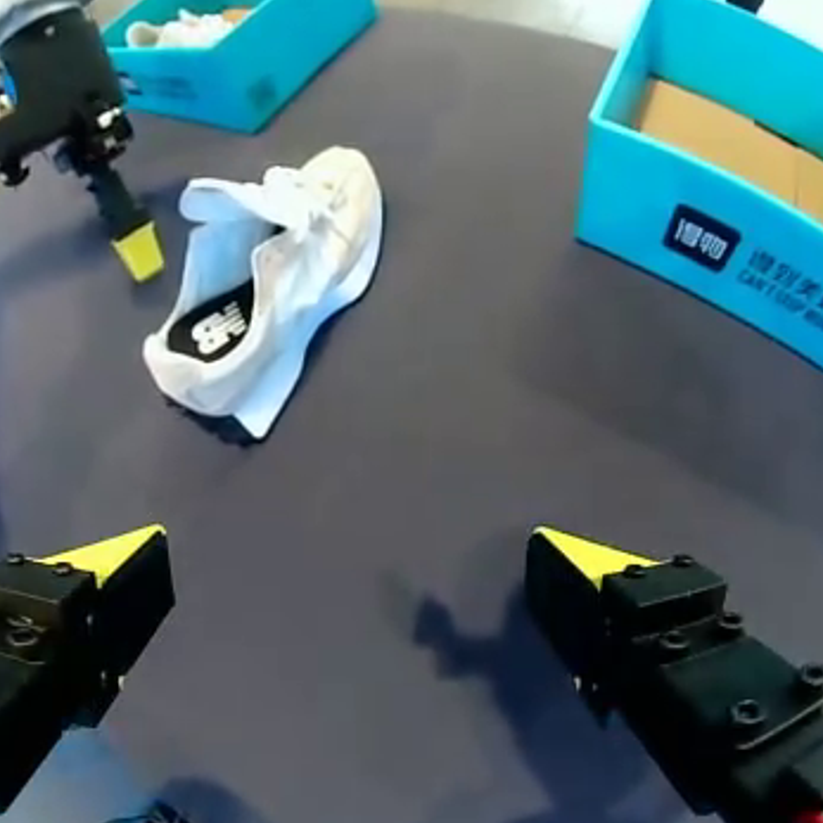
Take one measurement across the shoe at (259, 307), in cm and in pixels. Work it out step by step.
True span: about 21.3 cm
Endpoints: (232, 419), (294, 170)
Span in the image = sqrt((294 - 232)^2 + (419 - 170)^2) = 257 px
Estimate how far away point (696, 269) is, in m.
0.333
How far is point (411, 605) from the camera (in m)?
0.333
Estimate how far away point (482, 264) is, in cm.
42.7
